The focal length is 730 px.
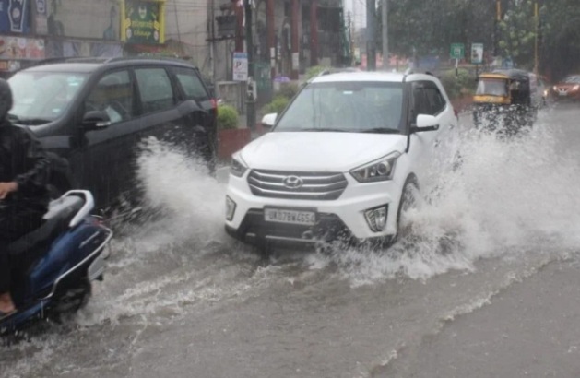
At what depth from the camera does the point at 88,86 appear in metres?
7.01

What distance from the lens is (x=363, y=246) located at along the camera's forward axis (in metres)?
6.42

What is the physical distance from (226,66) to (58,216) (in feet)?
108

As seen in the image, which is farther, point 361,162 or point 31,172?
point 361,162

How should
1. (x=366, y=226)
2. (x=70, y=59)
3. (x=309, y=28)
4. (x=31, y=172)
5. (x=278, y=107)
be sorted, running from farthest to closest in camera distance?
1. (x=309, y=28)
2. (x=278, y=107)
3. (x=70, y=59)
4. (x=366, y=226)
5. (x=31, y=172)

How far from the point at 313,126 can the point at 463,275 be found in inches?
90.2

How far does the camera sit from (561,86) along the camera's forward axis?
3897cm

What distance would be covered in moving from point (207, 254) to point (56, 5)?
21.0 m

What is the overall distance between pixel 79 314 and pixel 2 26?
19.8m

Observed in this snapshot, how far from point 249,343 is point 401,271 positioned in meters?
2.01

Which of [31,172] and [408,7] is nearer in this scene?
[31,172]

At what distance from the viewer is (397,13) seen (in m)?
51.8

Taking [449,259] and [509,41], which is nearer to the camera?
[449,259]

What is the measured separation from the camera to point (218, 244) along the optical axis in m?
7.38

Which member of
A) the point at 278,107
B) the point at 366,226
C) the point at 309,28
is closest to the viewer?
the point at 366,226

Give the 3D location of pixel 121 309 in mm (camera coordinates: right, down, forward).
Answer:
(-1239, 884, 5340)

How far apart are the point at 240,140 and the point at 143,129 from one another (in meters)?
6.94

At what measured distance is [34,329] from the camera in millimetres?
4984

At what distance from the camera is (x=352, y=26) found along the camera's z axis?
65000 millimetres

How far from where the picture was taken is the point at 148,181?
769cm

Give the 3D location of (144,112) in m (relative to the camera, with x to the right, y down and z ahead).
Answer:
(-1.55, -0.82, 7.75)

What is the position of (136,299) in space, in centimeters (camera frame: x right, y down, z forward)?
(-118, 85, 561)

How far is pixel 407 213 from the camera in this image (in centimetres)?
677
